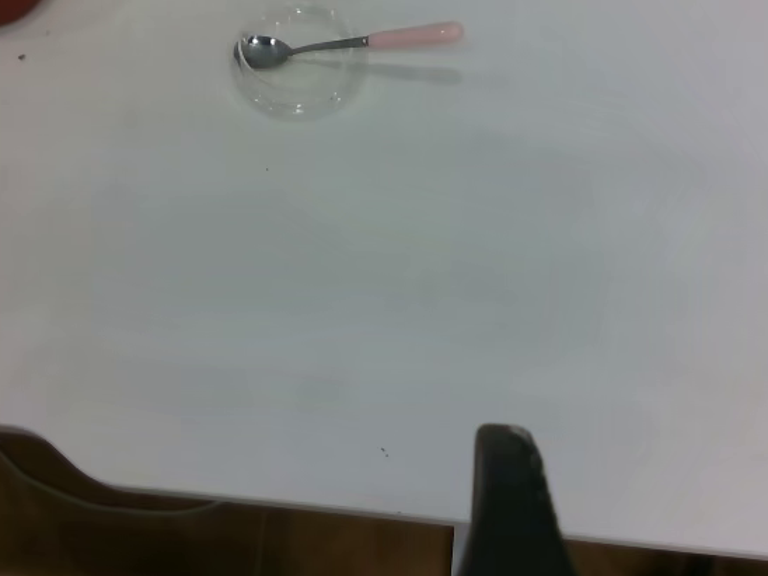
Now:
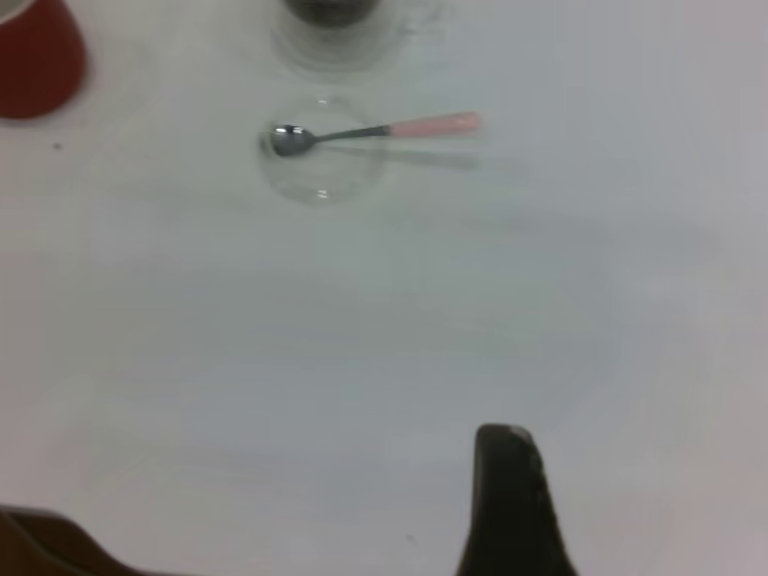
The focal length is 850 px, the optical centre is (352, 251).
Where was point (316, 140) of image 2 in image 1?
[291, 53]
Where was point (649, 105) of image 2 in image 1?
[637, 17]
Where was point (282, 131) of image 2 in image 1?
[255, 42]
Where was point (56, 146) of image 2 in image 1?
[21, 57]
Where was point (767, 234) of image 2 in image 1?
[752, 151]
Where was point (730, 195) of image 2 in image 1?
[717, 111]
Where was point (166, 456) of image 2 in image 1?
[139, 374]
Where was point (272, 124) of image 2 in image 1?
[245, 35]
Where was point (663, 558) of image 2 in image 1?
[635, 472]
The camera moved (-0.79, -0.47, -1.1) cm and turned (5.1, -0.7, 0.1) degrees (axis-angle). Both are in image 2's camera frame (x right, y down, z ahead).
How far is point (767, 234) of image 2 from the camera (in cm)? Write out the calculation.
Match in image 1: (752, 151)
Lens distortion: small
Corrected for the turn = (752, 151) rotated by (-5.1, 0.7, -0.1) degrees = (762, 226)
Parallax in y = 226 - 234 = -8 px, too small to triangulate
Depth by eye ≈ 54.4 cm
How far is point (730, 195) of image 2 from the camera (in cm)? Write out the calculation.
Match in image 1: (717, 111)
Lens distortion: small
Corrected for the turn = (717, 111) rotated by (-5.1, 0.7, -0.1) degrees = (725, 187)
Parallax in y = 187 - 195 = -8 px, too small to triangulate
Depth by eye ≈ 55.8 cm
